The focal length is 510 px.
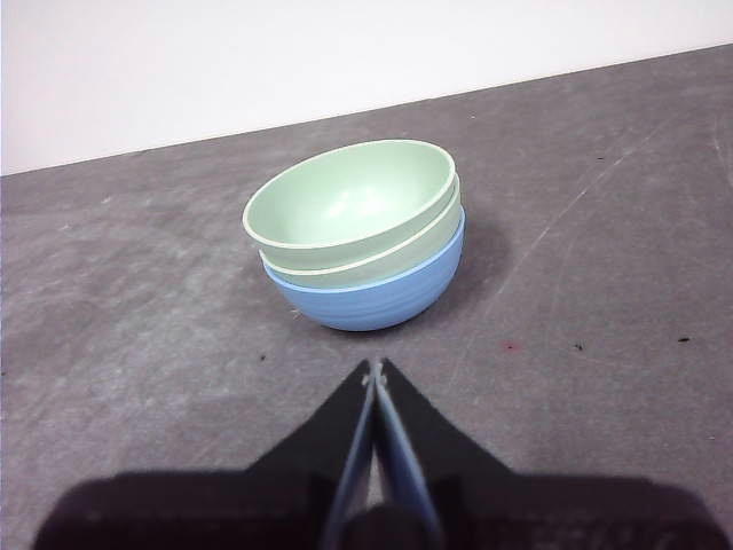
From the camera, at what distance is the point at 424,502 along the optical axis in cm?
7.5

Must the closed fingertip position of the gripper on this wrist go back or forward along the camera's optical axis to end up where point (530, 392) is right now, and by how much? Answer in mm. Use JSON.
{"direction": "forward", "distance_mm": 136}

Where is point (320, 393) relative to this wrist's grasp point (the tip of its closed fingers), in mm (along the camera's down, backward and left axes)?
(45, -169, 32)

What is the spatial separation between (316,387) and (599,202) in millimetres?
264

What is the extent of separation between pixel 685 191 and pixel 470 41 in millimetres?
398

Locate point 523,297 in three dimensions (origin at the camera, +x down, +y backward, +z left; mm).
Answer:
(16, -333, -96)

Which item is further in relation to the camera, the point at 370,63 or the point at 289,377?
the point at 370,63

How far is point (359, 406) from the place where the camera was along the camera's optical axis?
0.334 feet

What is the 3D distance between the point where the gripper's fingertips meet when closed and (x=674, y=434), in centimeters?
17.3

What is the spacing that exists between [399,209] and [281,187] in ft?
0.28

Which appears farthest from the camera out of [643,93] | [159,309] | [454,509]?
[643,93]

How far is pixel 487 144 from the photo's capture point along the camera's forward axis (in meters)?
0.55

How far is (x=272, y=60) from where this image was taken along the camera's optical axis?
2.421ft

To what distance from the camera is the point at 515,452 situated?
0.798 feet

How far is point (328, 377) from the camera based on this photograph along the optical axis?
1.024 ft

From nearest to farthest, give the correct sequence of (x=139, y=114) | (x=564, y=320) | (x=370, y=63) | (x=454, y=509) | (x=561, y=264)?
(x=454, y=509), (x=564, y=320), (x=561, y=264), (x=370, y=63), (x=139, y=114)

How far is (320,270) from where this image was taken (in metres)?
0.28

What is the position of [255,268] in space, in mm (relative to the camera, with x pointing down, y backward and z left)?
(-4, -443, 103)

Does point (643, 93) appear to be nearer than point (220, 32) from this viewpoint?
Yes

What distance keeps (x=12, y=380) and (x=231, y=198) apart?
284mm

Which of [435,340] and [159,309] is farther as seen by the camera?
[159,309]

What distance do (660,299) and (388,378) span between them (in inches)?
9.85

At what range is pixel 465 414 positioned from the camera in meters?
0.27

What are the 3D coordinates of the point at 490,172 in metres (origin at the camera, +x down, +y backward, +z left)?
(-0.097, -0.496, -0.111)

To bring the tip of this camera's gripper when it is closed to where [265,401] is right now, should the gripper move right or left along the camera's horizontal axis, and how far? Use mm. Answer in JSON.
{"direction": "left", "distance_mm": 65}

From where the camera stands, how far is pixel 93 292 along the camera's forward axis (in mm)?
469

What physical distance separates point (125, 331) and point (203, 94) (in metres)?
0.49
